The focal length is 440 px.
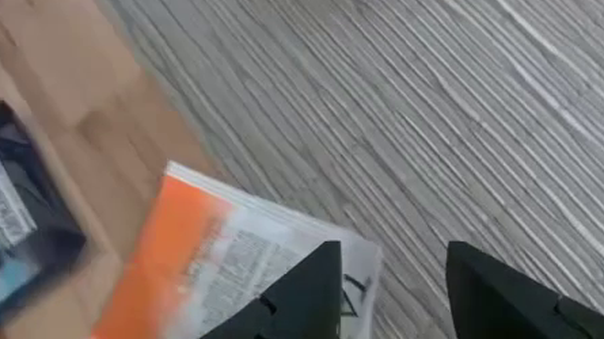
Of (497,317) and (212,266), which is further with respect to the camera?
(212,266)

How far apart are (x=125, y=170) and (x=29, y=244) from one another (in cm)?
3.9

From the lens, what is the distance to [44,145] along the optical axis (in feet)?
0.550

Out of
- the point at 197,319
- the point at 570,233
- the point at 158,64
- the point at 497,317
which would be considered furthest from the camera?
the point at 158,64

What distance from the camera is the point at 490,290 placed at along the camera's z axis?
0.249 ft

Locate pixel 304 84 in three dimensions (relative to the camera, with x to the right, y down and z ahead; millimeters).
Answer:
(1, -28, 147)

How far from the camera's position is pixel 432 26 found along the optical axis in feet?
0.461

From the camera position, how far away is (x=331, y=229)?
0.439 feet

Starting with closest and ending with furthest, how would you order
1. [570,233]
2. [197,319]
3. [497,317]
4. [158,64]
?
[497,317]
[570,233]
[197,319]
[158,64]

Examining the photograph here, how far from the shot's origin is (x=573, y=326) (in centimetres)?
6.1

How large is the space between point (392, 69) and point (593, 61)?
0.200 feet

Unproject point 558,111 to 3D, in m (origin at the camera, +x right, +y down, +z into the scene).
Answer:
(0.076, -0.017, 0.124)

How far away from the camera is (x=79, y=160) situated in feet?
0.534

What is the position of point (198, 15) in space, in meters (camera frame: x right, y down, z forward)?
(-0.036, -0.054, 0.164)

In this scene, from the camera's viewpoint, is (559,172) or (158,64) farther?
(158,64)

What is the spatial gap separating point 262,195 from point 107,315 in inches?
2.42

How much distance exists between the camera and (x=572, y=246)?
0.115m

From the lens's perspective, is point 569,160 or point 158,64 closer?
point 569,160

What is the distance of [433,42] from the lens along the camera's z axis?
0.457 feet

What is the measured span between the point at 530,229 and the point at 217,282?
94 mm

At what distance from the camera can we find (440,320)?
0.120 meters

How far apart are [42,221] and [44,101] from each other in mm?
45

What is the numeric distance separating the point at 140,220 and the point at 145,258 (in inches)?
0.50
